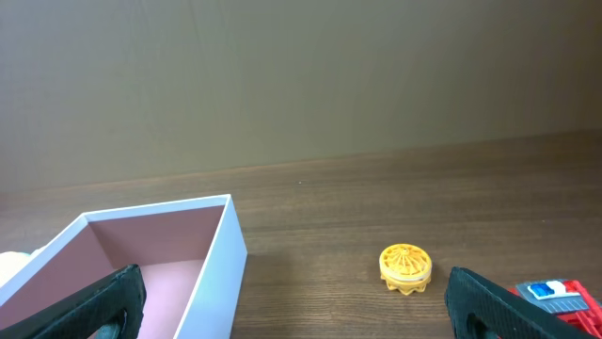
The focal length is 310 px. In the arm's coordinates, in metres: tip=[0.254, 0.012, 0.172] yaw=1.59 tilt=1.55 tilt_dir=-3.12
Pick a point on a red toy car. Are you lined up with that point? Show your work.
Red toy car: pixel (552, 292)
Going straight down, the gripper lands: below the image
Offset right in the image: about 0.159 m
Offset up in the image: about 0.083 m
Image right, in the arm's axes = (cos(yaw), sin(yaw)) = (cos(1.59), sin(1.59)) = (-0.019, 1.000)
Image up, in the arm's axes = (-sin(yaw), cos(yaw)) = (-1.000, -0.019)
Move = offset right * image right + offset up * image up = 0.159 * (-0.019, 1.000) + 0.083 * (-1.000, -0.019) = (-0.086, 0.157) m
New position = tip + move = (0.254, 0.012) + (-0.086, 0.157) = (0.168, 0.169) m
Distance to move = sqrt((-0.086)^2 + 0.157^2) = 0.179 m
Lined up (within 0.02 m)? 0.179 >= 0.02, so no
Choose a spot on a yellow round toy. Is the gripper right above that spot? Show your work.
Yellow round toy: pixel (405, 268)
Going straight down, the gripper lands: below the image
Offset right in the image: about 0.083 m
Offset up in the image: about 0.162 m
Image right, in the arm's axes = (cos(yaw), sin(yaw)) = (cos(1.59), sin(1.59)) = (-0.019, 1.000)
Image up, in the arm's axes = (-sin(yaw), cos(yaw)) = (-1.000, -0.019)
Move = offset right * image right + offset up * image up = 0.083 * (-0.019, 1.000) + 0.162 * (-1.000, -0.019) = (-0.164, 0.080) m
New position = tip + move = (0.254, 0.012) + (-0.164, 0.080) = (0.090, 0.092) m
Distance to move = sqrt((-0.164)^2 + 0.080^2) = 0.182 m
Lined up (within 0.02 m)? 0.182 >= 0.02, so no
